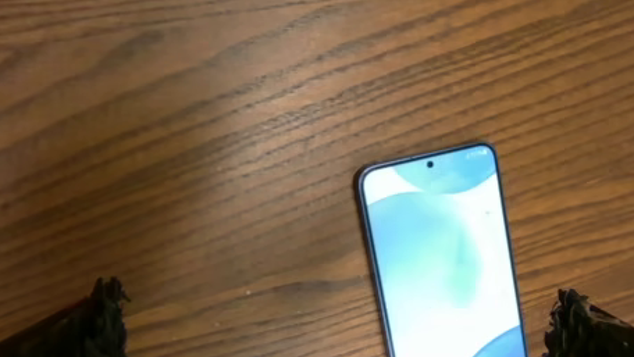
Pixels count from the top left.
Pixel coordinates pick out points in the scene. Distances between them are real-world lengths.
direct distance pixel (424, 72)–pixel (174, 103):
121 millimeters
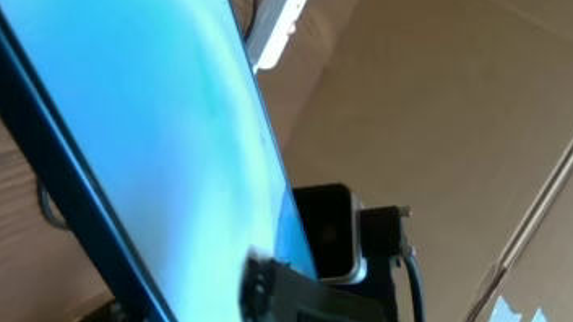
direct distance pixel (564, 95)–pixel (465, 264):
336 millimeters
